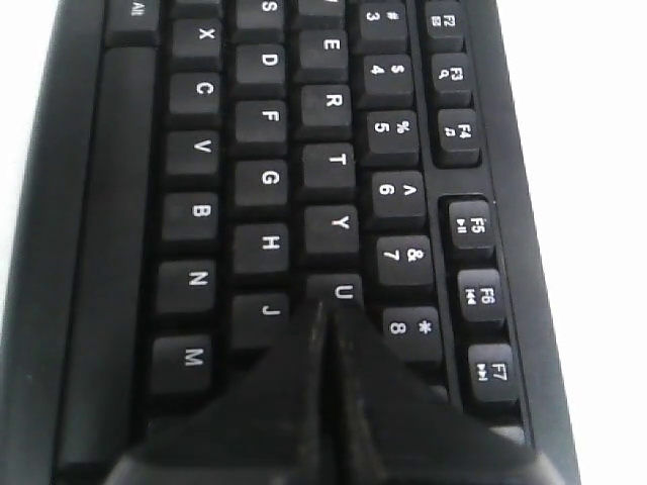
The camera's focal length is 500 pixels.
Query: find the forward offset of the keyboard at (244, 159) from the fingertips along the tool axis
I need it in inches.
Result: I'd say 1.5 inches.
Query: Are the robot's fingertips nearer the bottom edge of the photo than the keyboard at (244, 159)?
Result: Yes.
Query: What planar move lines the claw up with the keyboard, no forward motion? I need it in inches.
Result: About 0.9 inches to the left and 1.6 inches up.
